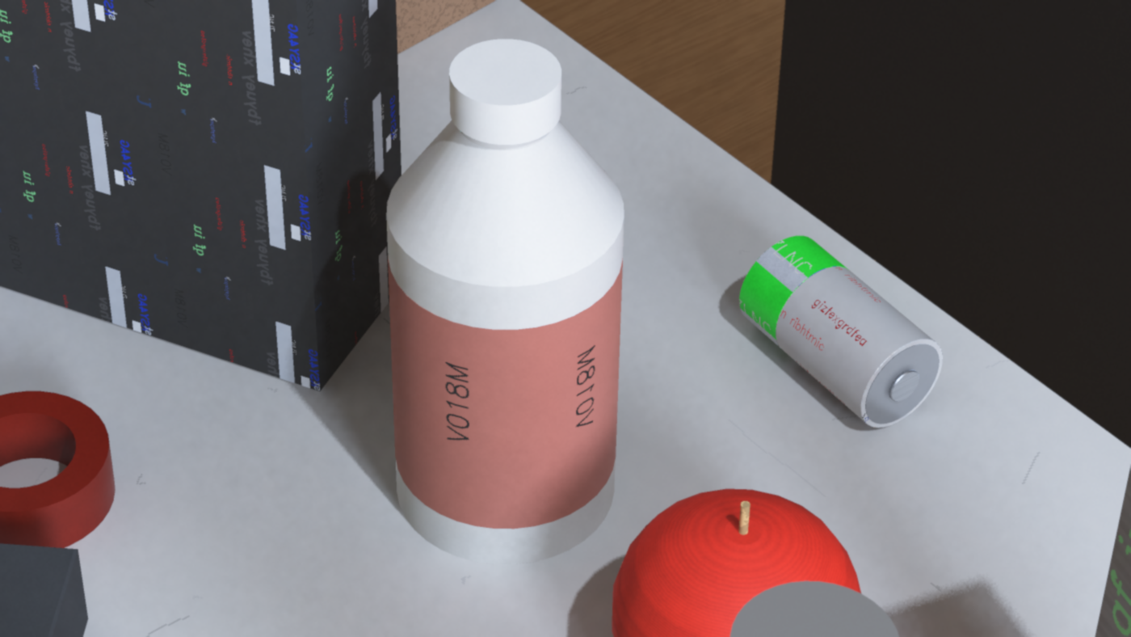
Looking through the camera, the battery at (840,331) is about 84.9 cm away.
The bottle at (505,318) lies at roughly 75.0 cm from the camera.
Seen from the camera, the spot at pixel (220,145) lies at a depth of 81.8 cm.
